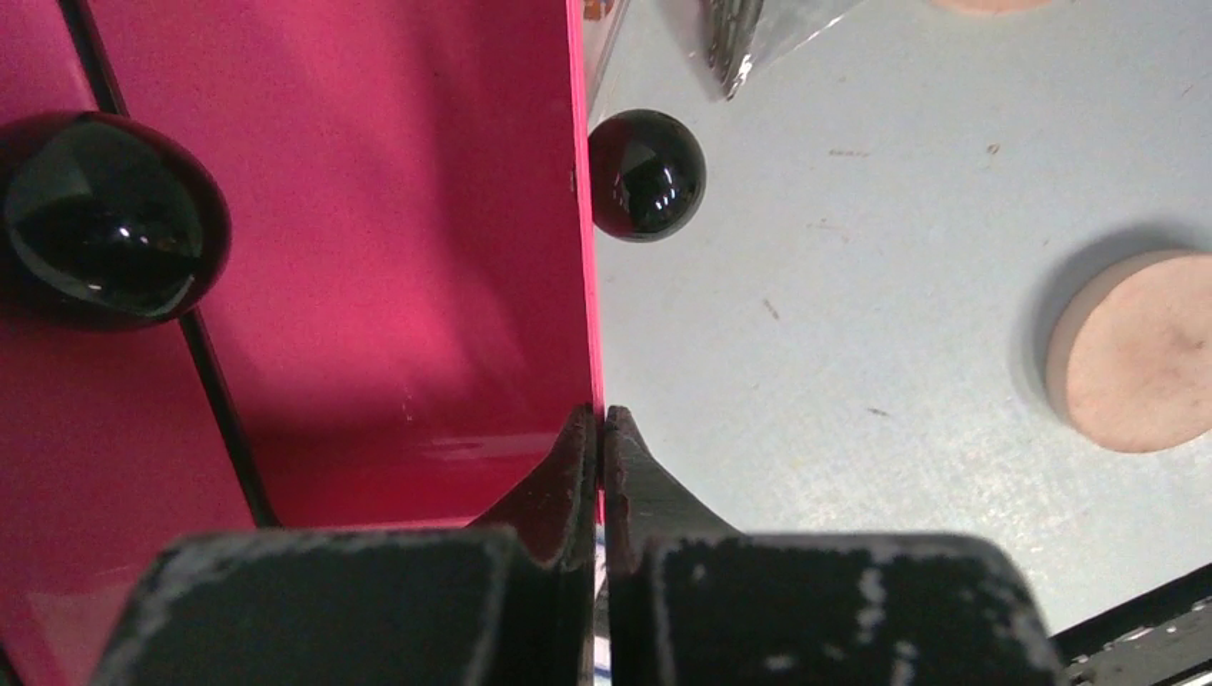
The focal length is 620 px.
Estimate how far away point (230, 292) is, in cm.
19.4
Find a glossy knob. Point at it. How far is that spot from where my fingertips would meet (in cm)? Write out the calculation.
Where the fingertips would meet: at (602, 419), depth ~ 14.9 cm
Glossy knob: at (115, 236), depth ~ 14.3 cm
Ahead = object depth - fingertip depth = 14.3 - 14.9 = -0.6 cm
Right of the fingertips ~ -11.5 cm
Down from the fingertips ~ -4.3 cm
Total distance = sqrt(ahead**2 + right**2 + down**2) = sqrt((-0.6)**2 + (-11.5)**2 + (-4.3)**2) = 12.3 cm
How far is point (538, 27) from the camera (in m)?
0.171
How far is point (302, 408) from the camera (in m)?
0.207
